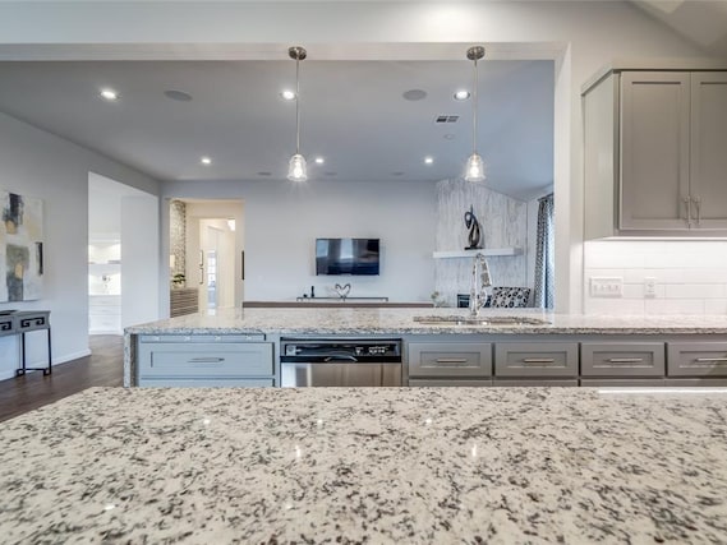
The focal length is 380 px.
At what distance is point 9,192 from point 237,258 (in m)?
4.14

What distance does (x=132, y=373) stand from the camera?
1.92 meters

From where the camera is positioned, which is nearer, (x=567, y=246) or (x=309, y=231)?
(x=567, y=246)

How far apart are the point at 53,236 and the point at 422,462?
5.81 m

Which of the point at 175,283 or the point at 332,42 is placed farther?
the point at 175,283

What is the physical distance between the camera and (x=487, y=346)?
1.87 meters

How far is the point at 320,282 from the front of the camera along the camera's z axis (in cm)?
701

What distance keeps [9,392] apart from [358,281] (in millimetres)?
4732

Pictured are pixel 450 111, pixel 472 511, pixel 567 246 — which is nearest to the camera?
pixel 472 511

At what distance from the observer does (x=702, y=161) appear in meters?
2.01

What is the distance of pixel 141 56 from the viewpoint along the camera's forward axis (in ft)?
8.23

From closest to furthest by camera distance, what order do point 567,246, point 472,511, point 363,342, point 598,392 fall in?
point 472,511 → point 598,392 → point 363,342 → point 567,246

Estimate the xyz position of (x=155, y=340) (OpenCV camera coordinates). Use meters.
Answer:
(-1.04, 0.34, 1.93)

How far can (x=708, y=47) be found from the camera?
2205 mm

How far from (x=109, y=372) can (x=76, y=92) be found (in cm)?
308

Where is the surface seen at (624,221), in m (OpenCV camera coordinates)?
(1.44, -0.28, 2.02)

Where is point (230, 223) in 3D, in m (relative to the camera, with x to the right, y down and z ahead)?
(-3.90, -1.43, 11.28)

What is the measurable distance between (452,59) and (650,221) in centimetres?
158

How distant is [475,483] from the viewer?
481mm

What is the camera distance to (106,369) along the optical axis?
4.77m

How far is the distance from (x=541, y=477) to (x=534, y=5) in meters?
2.77

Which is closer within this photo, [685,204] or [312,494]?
[312,494]

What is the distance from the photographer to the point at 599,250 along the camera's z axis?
2.28m
